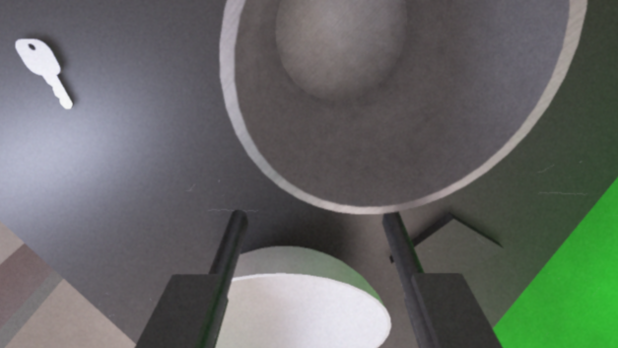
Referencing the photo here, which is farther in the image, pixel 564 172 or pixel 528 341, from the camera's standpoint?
pixel 528 341

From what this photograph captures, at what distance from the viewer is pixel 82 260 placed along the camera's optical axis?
26.2 centimetres

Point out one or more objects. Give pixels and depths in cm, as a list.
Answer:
- mug [389, 90]: 14.2 cm
- tile [452, 246]: 24.5 cm
- key [45, 65]: 15.0 cm
- bowl [300, 306]: 30.8 cm

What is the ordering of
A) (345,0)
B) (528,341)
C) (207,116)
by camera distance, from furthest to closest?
(528,341) → (207,116) → (345,0)

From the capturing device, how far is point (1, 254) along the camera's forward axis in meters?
1.65

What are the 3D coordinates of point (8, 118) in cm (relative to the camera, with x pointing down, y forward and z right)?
(-3.7, 17.1, -20.6)

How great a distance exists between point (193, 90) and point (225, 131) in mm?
33

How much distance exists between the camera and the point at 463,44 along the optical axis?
0.09m

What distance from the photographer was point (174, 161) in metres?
0.19

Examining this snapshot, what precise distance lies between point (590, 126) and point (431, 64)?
0.543 feet

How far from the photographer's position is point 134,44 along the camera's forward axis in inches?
5.78

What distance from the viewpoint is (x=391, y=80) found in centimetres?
14.7

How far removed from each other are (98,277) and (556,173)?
46.1 centimetres

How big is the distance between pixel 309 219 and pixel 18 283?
1914 mm

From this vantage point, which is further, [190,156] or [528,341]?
[528,341]

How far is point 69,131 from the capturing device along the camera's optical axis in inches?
6.99

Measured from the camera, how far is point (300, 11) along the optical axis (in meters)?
0.14

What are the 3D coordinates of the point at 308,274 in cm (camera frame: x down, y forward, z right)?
(7.2, 17.9, -0.1)
